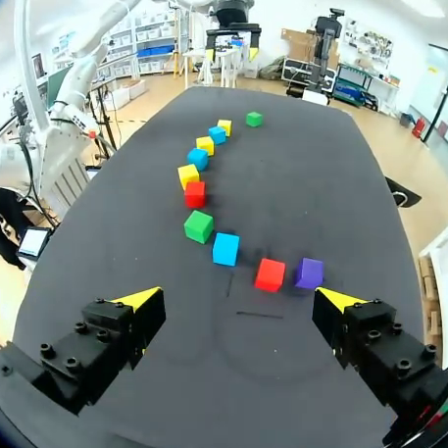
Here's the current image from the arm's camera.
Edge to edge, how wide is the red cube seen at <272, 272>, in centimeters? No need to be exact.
3 centimeters
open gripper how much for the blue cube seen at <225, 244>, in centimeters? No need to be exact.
3 centimeters
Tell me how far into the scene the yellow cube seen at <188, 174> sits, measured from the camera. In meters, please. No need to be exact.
0.34 meters
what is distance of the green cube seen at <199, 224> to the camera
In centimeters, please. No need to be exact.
27 centimeters
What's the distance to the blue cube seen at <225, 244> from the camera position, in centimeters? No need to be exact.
26 centimeters
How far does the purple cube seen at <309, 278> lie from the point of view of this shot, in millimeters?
240 millimeters
